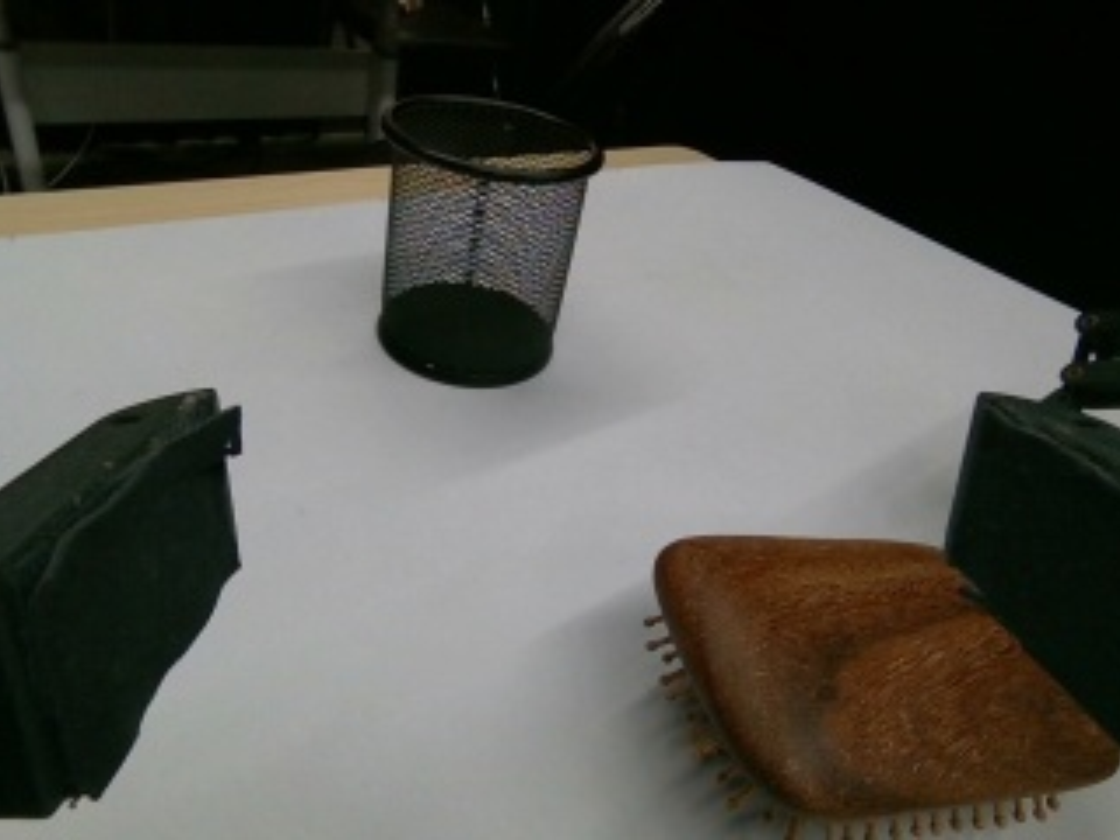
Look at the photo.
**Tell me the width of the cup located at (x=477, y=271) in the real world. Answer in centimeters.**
approx. 7.6 cm

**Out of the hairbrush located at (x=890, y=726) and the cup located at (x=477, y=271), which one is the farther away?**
the cup

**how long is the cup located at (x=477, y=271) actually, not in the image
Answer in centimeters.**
approx. 12.7 cm

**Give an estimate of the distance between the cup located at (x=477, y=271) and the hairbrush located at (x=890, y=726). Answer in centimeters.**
approx. 20.9 cm

